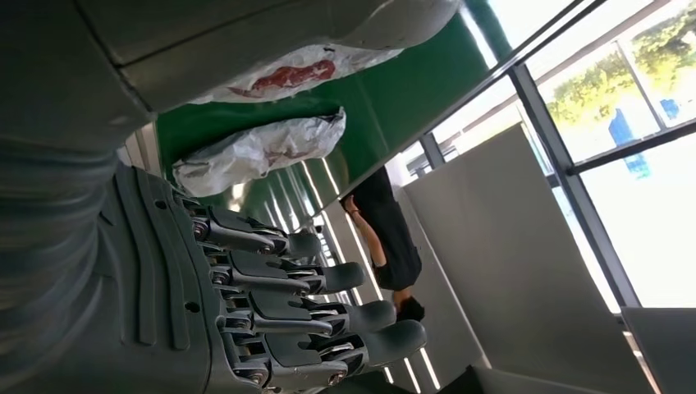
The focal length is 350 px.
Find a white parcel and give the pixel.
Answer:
(282, 78)

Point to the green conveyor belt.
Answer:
(395, 91)

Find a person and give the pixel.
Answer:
[389,241]

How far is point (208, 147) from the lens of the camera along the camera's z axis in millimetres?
707
